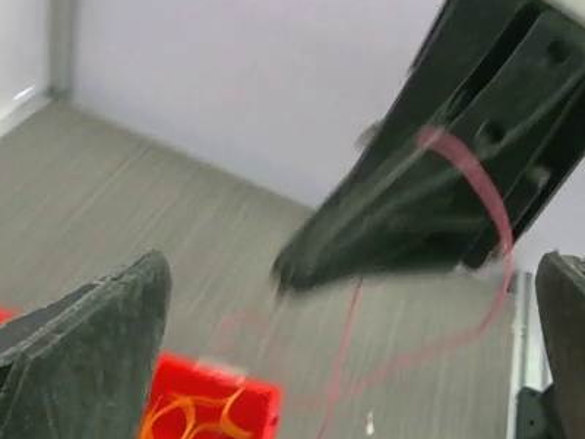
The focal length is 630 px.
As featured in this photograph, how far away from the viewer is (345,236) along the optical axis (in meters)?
0.198

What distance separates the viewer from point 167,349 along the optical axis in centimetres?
68.2

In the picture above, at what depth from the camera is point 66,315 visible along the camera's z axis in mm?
106

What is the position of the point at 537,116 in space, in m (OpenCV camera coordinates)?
(0.079, -0.033, 0.193)

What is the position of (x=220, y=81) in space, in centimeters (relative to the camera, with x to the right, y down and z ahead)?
(-9.6, -19.0, 87.6)

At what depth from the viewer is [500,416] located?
714 millimetres

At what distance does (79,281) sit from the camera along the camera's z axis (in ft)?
2.350

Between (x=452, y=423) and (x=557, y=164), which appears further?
(x=452, y=423)

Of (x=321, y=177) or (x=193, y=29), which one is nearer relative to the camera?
(x=193, y=29)

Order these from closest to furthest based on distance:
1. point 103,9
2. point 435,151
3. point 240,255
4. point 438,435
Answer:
point 435,151 → point 438,435 → point 240,255 → point 103,9

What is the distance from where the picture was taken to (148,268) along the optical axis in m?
0.136

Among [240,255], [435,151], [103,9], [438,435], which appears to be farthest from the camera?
[103,9]

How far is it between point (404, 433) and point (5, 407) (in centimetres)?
64.1

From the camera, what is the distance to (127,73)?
3.020 ft

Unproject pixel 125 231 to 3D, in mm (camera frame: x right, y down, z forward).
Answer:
(-194, 13, 781)

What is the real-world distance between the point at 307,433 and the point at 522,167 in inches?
19.67

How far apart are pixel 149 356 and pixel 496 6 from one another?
151 millimetres

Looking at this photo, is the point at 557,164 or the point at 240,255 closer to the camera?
the point at 557,164

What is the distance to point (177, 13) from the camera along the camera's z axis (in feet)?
2.753

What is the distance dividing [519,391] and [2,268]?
1.942ft

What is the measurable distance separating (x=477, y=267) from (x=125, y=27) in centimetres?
75.5

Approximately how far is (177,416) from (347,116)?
438 mm

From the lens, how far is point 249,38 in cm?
82.4
